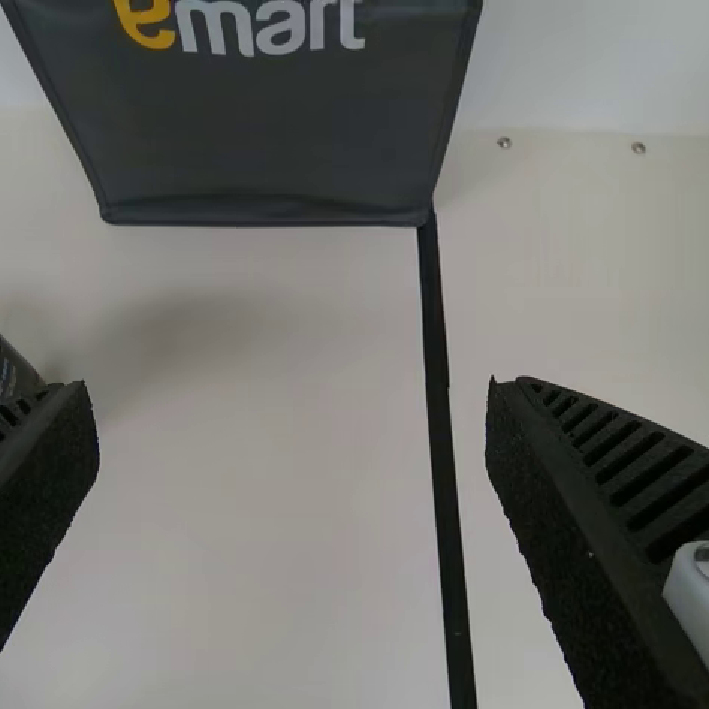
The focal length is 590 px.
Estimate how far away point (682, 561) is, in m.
0.063
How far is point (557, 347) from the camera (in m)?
0.494
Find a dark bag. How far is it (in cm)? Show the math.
Position in the image: (217, 111)
Opposite edges: (57, 112), (453, 112)
Apparent size = 453 − 57 = 396 px
True size ≈ 28.7 cm
Distance = focal length × true size ÷ apparent size = 590 × 28.7 ÷ 396 = 42.8 cm
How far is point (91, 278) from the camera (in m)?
0.503
